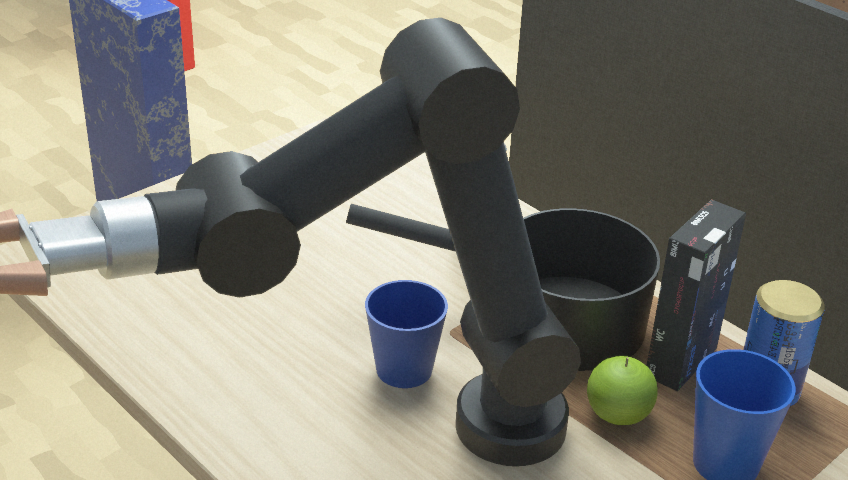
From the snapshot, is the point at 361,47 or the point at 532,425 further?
the point at 361,47

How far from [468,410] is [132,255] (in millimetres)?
400

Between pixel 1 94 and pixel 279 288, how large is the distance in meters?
2.00

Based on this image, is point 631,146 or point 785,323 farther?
point 631,146

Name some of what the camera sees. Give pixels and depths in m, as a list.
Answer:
- box (694, 292): 1.218 m

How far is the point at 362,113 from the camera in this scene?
96.8 cm

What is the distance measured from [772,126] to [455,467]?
2.459 ft

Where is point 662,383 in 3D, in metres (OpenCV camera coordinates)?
(0.249, 0.150, 1.297)

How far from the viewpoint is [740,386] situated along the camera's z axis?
3.925ft

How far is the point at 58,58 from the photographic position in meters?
3.32

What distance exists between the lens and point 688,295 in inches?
48.20

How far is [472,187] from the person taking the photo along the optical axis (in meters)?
1.01

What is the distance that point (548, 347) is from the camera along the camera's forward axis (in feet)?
3.69

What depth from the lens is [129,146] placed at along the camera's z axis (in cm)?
243.5

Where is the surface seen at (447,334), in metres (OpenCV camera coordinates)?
(0.026, 0.103, 1.355)

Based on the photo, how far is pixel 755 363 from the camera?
1.18 metres

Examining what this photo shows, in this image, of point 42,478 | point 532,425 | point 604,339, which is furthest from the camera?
point 42,478

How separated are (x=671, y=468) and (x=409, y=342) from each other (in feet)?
0.92
